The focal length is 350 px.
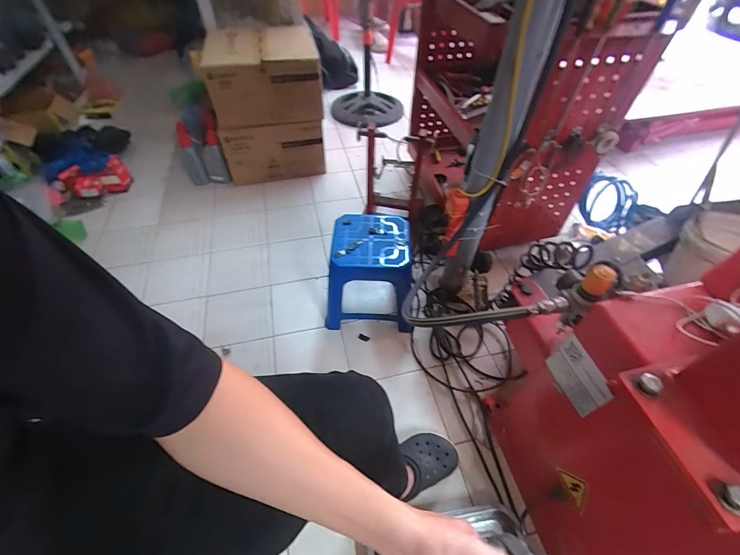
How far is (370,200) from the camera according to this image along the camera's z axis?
1400 millimetres

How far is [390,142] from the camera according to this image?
5.791 feet

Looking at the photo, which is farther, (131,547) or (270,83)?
(270,83)

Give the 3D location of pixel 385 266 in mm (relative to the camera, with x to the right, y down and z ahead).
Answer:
(41, -30, 908)

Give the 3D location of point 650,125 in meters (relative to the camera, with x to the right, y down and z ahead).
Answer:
(1.346, -0.729, 1.664)

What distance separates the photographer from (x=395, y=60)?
91.91 inches

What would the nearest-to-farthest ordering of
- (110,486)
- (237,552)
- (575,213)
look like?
(110,486) → (237,552) → (575,213)

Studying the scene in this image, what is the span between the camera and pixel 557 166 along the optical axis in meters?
0.966

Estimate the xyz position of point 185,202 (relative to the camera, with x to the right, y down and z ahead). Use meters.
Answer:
(-0.848, -0.344, 1.592)

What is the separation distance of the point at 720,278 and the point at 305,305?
960mm

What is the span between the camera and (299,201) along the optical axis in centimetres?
150.4

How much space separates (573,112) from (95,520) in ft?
3.631

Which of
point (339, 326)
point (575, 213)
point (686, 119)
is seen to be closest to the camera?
point (339, 326)

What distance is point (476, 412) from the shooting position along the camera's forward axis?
88.2 centimetres

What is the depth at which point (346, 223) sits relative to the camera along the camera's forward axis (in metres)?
0.998

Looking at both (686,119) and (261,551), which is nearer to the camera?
(261,551)

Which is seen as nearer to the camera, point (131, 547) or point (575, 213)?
point (131, 547)

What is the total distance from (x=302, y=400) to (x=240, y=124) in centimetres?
125.6

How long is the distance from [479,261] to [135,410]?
998 millimetres

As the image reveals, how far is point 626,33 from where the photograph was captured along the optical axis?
0.704 m

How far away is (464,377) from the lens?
94.4 centimetres

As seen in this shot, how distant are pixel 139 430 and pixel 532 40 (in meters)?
0.754

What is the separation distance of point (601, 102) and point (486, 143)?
0.341 metres
